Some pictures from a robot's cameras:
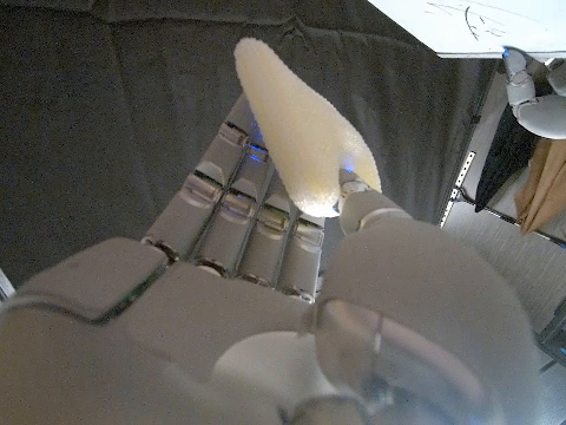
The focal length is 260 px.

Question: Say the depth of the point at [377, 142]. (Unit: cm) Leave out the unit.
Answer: 87.6

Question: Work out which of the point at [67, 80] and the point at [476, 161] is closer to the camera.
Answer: point at [67, 80]

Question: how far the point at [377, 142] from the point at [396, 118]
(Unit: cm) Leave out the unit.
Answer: 8.4

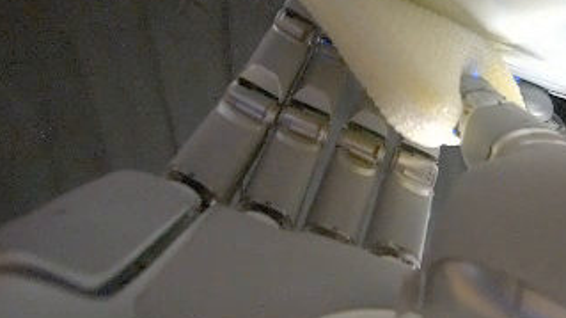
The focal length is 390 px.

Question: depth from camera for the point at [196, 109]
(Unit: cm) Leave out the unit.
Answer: 61.4

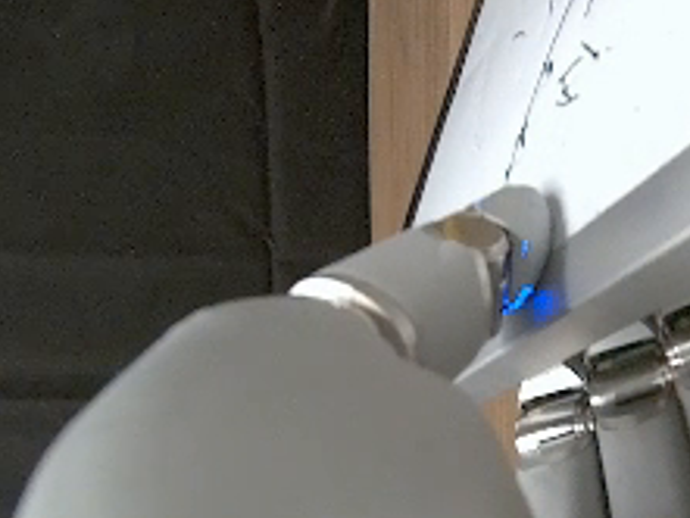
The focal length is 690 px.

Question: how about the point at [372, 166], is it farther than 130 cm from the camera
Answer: No

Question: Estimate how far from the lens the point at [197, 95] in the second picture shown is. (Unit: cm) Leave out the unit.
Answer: 60.8

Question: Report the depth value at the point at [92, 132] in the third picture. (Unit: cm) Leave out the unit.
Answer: 59.9

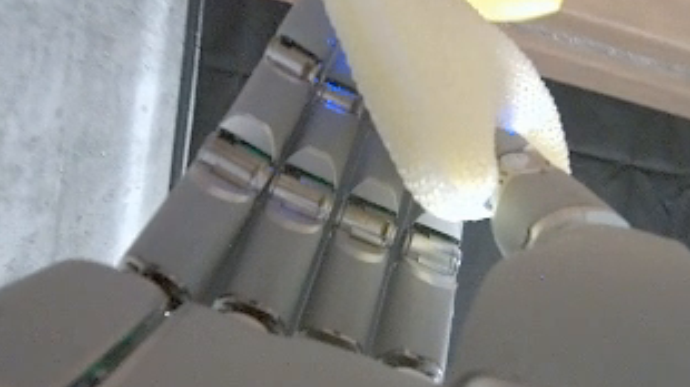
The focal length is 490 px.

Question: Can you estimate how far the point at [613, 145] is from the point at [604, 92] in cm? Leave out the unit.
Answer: 7.6

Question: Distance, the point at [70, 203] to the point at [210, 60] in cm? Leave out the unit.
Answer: 27.3

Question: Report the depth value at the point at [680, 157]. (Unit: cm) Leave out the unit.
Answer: 70.9

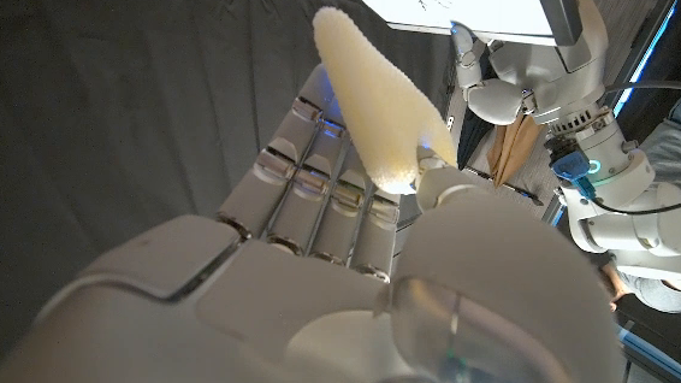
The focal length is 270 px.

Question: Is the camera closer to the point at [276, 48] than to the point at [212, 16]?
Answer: No

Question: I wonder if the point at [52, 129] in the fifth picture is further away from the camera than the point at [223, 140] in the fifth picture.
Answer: No

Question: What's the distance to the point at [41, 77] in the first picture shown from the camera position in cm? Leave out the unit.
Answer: 49.4

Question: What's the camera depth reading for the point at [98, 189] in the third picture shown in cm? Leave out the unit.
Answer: 58.5

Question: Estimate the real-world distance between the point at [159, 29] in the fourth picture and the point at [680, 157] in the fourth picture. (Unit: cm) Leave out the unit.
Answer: 78.1

